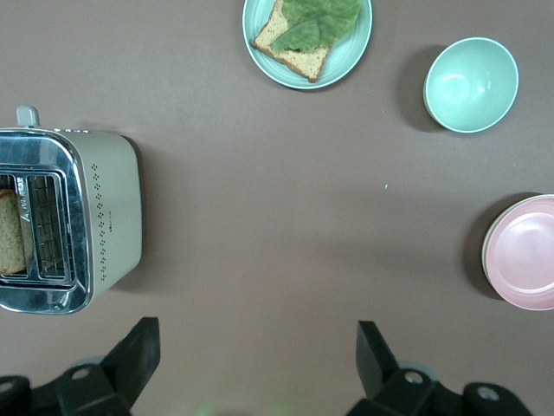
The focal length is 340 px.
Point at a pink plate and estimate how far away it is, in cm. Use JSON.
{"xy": [518, 247], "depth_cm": 57.2}
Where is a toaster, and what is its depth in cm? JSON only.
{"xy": [74, 182], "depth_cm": 42.1}
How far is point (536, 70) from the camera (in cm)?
53.0
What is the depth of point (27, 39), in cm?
55.0
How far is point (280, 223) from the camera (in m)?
0.598
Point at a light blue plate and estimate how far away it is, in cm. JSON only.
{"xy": [344, 54], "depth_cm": 52.6}
